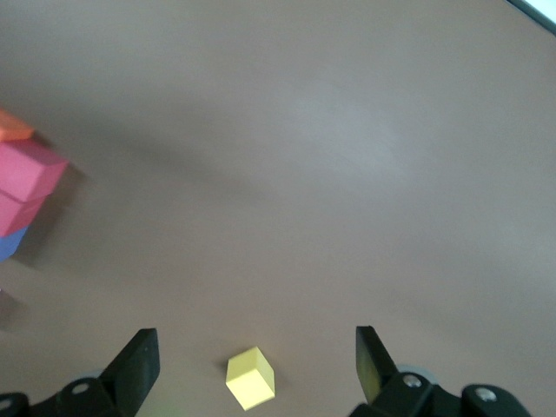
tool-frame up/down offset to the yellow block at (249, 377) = down 26.1 cm
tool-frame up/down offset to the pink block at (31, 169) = up 8.0 cm
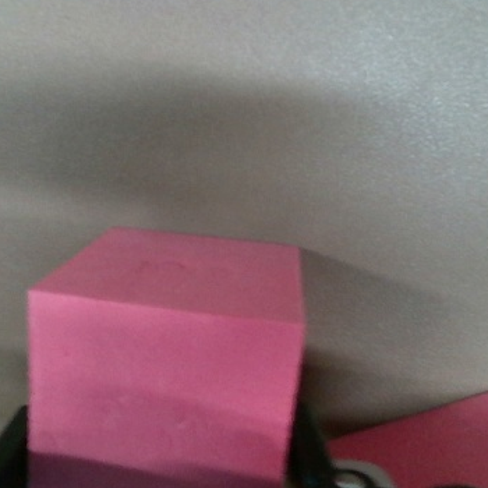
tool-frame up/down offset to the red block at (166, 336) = up 4.5 cm
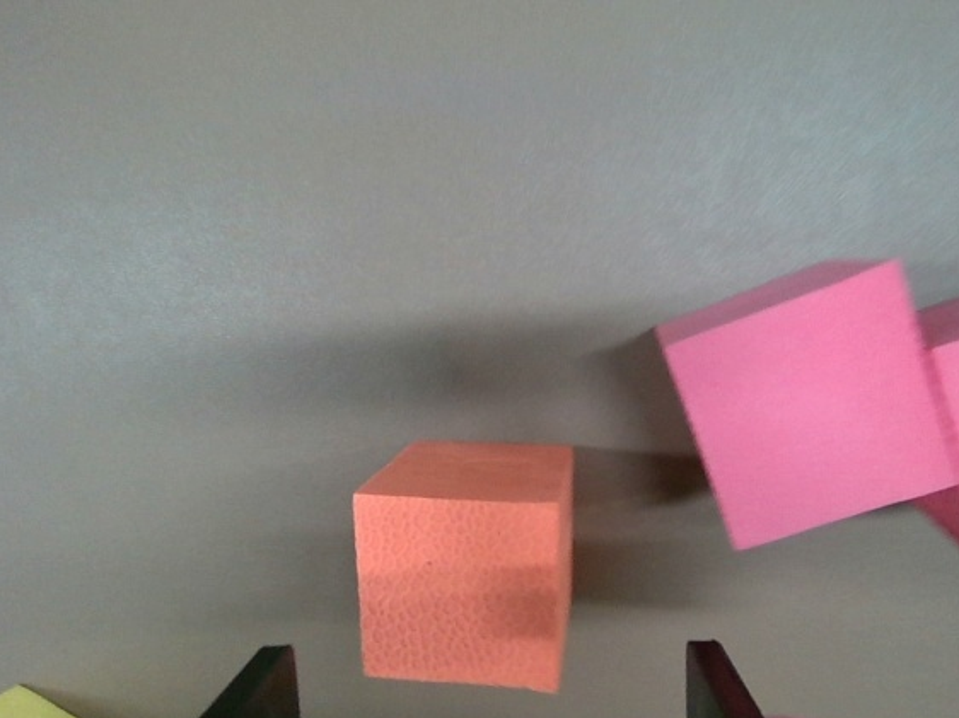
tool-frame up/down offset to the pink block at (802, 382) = up 6.7 cm
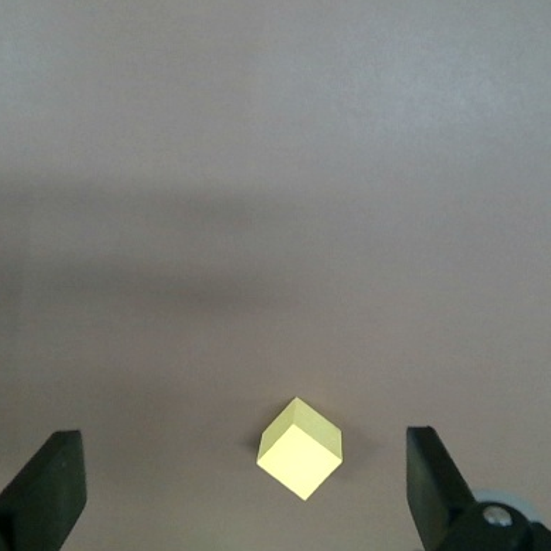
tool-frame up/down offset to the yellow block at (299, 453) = down 19.8 cm
